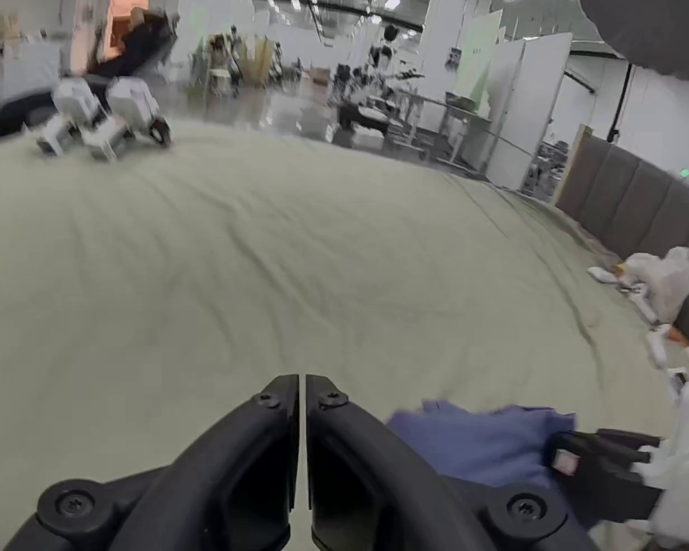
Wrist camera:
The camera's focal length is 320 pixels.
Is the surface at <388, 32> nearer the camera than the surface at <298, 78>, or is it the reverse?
The surface at <388, 32>
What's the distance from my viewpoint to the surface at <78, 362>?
About 0.18 meters
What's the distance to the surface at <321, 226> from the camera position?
About 0.48 meters
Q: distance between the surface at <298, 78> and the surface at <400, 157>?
About 4.17 meters
